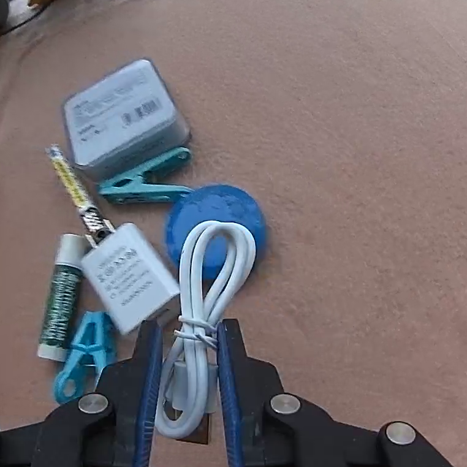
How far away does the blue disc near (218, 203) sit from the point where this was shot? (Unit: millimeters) 186
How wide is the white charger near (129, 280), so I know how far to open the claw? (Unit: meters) 0.035
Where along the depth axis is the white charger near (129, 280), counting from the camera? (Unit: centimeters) 17.4
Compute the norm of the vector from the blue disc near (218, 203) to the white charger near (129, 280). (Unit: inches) 2.3
